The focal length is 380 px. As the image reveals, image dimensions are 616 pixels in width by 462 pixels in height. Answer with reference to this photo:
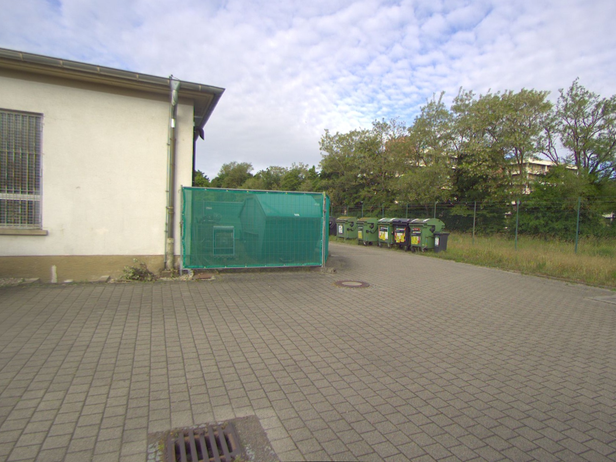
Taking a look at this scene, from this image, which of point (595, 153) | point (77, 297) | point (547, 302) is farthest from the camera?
point (595, 153)

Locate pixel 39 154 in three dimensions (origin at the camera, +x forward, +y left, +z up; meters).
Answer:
(7.83, 5.33, 1.46)

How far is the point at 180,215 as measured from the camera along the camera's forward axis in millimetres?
8725

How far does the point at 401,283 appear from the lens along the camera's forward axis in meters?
8.10

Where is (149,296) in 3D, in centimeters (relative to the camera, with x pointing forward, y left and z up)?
(645, 262, -105)

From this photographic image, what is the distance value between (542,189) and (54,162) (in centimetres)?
3201

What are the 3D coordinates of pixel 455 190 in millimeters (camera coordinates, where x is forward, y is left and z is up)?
(36485, -14448, 3764)

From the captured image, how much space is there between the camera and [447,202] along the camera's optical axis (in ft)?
125

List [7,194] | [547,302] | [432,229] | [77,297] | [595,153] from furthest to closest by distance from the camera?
[595,153]
[432,229]
[7,194]
[547,302]
[77,297]

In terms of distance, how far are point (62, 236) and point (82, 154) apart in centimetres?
166

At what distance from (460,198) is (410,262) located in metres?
26.8

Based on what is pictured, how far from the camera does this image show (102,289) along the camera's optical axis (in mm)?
6741

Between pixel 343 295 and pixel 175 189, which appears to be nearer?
pixel 343 295

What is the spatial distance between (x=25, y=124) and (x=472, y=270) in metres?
10.9

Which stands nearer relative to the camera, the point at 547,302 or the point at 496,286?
the point at 547,302

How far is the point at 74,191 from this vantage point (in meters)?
8.07

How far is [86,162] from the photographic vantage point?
26.6ft

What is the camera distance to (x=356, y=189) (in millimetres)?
56118

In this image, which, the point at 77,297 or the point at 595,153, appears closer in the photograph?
the point at 77,297

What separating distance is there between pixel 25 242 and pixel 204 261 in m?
3.91

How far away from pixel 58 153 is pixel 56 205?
3.27 ft

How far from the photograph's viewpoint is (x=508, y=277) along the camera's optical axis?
933cm

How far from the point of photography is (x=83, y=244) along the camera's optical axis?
8.18 metres
